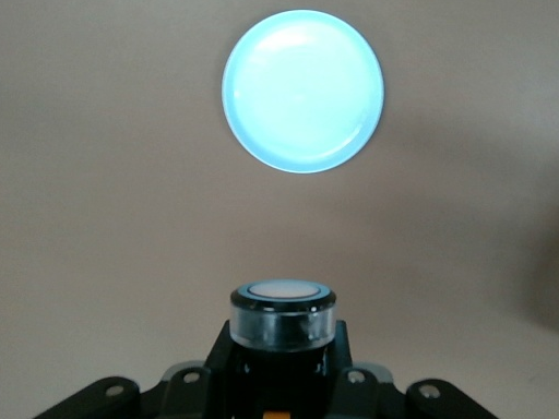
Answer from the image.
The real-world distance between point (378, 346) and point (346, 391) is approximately 0.53 metres.
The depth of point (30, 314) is 0.66 metres.
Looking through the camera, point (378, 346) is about 0.61 metres away.
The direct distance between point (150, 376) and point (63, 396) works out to 0.15 metres.
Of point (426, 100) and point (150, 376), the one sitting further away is point (150, 376).
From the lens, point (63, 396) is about 0.70 metres away.
